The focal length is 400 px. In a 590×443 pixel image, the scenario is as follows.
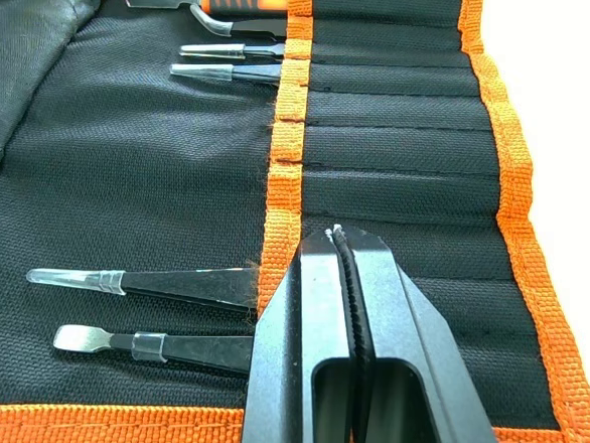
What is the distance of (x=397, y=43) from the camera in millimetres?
156

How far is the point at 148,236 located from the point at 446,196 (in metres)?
0.086

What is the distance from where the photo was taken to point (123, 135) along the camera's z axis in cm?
12.4

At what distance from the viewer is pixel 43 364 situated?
93 millimetres

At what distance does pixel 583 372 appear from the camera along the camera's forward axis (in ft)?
0.303

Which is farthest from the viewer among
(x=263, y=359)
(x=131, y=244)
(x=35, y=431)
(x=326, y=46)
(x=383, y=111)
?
(x=326, y=46)

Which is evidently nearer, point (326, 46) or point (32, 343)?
point (32, 343)

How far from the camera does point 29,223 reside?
11.1 centimetres

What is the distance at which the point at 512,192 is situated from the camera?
4.50 inches

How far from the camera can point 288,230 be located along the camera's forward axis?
0.356 ft

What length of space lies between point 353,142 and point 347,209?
0.077 ft

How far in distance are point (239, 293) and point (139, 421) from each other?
0.035 metres

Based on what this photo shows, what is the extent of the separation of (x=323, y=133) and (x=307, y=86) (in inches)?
1.03

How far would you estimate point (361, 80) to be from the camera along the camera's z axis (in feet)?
0.468

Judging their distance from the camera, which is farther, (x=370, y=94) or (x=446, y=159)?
(x=370, y=94)

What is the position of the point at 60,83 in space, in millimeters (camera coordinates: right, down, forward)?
(-83, -49, 137)

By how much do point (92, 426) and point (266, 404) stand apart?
0.175ft

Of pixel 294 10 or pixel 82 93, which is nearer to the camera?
pixel 82 93

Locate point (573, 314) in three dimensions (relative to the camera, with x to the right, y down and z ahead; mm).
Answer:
(72, 24, 100)

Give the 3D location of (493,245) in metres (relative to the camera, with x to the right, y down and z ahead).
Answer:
(0.056, 0.007, 0.111)

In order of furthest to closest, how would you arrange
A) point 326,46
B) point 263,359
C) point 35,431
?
point 326,46
point 35,431
point 263,359

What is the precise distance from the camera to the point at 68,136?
0.124 metres

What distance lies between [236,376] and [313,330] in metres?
0.040
